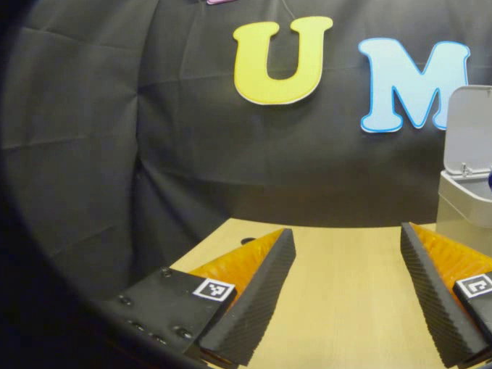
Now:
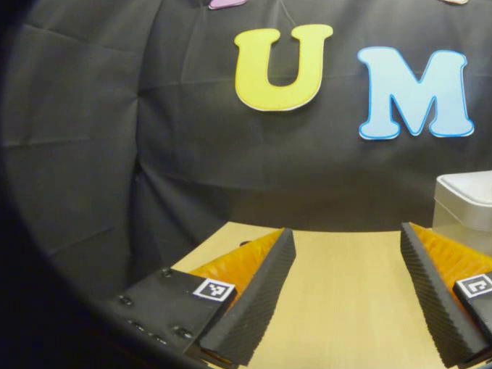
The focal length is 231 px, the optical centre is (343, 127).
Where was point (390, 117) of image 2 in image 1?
[392, 109]
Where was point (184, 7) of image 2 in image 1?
[182, 3]
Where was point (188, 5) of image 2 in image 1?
[187, 1]
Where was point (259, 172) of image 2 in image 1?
[260, 168]
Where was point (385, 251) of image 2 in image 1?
[388, 248]
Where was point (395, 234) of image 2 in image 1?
[397, 232]
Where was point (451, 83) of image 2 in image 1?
[454, 74]
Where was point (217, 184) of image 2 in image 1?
[218, 180]
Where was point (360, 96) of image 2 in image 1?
[362, 88]
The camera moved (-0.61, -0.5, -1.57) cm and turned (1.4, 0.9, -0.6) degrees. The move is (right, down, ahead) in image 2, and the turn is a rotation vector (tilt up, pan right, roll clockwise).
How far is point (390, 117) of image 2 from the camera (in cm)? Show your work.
Same point in image 1: (392, 109)
Lens distortion: small
Without the rotation = (392, 109) rotated by (-1.4, -0.9, 0.6) degrees = (388, 115)
Shift in x = 388 − 390 = -2 px, too small to triangulate
Estimated depth ≈ 70.2 cm
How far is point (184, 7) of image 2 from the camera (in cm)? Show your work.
Same point in image 1: (182, 3)
Lens distortion: too large to triangulate
Estimated depth ≈ 71.9 cm
